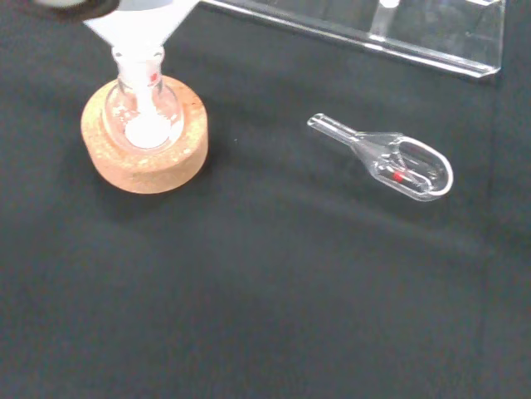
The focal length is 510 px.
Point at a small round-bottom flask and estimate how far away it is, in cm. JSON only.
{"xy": [143, 115], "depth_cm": 31.3}
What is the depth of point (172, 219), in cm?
33.0
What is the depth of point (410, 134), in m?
0.383
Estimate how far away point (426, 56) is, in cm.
42.3
